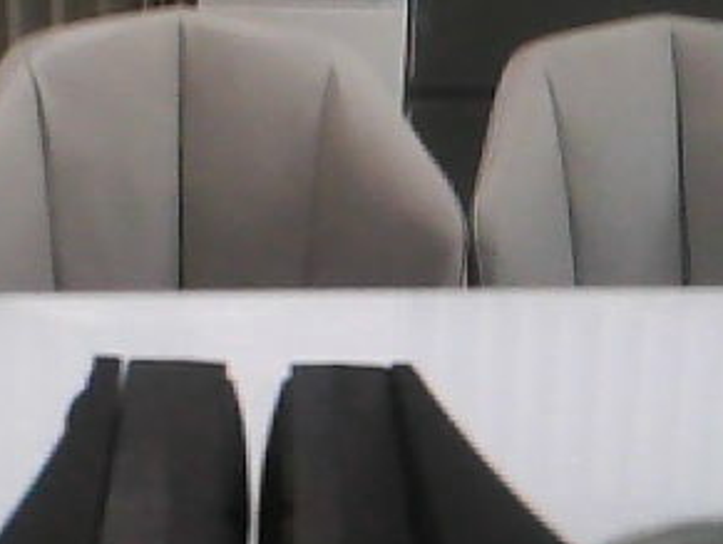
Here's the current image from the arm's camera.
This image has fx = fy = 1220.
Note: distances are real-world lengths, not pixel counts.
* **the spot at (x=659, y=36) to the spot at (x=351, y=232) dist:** 40 centimeters
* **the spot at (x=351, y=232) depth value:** 113 centimeters
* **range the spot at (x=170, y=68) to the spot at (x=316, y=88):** 14 centimeters
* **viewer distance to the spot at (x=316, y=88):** 115 centimeters
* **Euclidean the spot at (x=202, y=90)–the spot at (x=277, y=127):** 8 centimeters
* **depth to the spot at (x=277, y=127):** 115 centimeters
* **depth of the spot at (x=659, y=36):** 127 centimeters
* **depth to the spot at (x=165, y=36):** 116 centimeters
